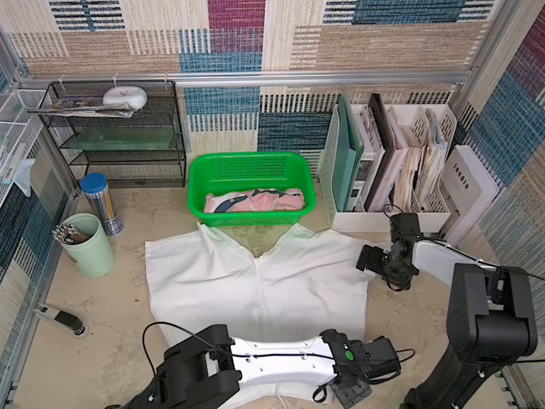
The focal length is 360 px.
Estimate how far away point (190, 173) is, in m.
1.13
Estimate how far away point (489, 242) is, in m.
0.94
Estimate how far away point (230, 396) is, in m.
0.45
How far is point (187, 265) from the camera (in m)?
1.02
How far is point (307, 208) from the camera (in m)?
1.05
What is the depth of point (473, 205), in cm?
93.6
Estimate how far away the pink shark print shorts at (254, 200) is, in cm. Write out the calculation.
Real size ≈ 29.7 cm
Edges: (204, 202), (303, 197)
Size in pixels = √((303 − 204)² + (202 − 197)²) = 99 px
Depth = focal length × real size ÷ size in pixels = 360 × 29.7 ÷ 99 = 108.0 cm
